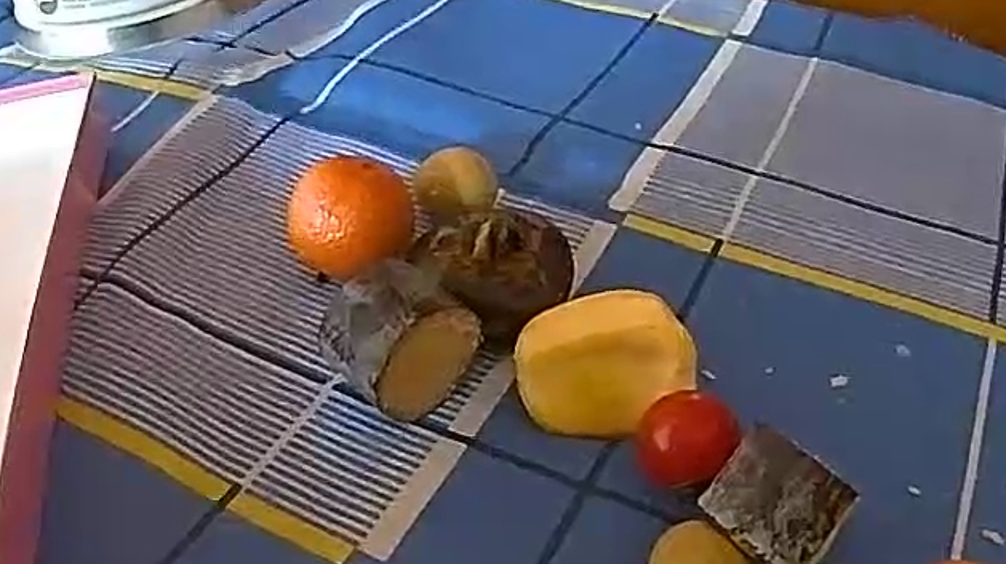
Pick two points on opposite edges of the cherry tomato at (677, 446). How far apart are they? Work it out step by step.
Actual size ~ 2.5 cm
Edges: (652, 480), (715, 397)
Apparent size = sqrt((715 - 652)**2 + (480 - 397)**2) = 104 px
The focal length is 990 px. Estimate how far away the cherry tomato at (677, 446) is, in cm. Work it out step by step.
Distance from the camera = focal length * actual size / apparent size = 990 * 2.5 / 104 = 23.8 cm
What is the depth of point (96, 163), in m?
0.327
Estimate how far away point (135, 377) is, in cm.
25.9
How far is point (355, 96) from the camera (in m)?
0.378
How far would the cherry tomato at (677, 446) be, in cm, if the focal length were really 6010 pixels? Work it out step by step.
Distance from the camera = focal length * actual size / apparent size = 6010 * 2.5 / 104 = 144.5 cm
